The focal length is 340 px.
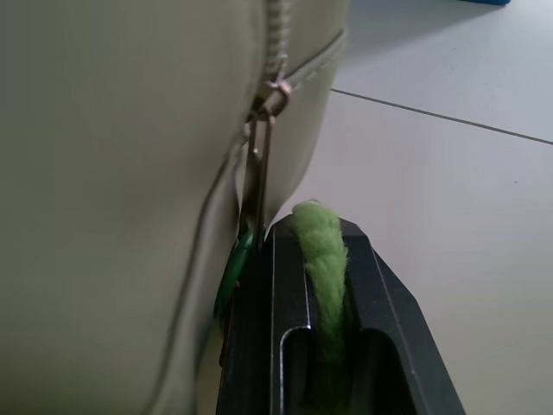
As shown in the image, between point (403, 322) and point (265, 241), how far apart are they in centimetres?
3.1

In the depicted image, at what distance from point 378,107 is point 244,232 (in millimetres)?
129

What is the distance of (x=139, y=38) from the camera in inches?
2.22

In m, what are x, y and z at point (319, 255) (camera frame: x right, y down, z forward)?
(0.009, 0.010, 0.066)

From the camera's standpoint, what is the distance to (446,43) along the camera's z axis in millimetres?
216

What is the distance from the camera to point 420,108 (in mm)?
175

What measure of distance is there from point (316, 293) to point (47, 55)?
57mm

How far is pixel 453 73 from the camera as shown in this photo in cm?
19.6

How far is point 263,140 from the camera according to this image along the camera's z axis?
64 mm

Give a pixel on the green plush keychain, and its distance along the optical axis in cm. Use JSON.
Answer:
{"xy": [322, 259], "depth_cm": 6.5}

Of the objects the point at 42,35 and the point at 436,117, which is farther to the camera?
the point at 436,117

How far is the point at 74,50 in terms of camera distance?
5.1cm

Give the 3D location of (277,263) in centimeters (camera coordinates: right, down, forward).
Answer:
(0.1, 1.1, 6.5)

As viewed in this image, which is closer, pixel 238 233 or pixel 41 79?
pixel 41 79

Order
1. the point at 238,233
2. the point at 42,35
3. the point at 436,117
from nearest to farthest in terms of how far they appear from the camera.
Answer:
the point at 42,35
the point at 238,233
the point at 436,117

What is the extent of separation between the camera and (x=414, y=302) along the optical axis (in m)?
0.062

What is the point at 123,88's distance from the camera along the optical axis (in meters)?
0.057
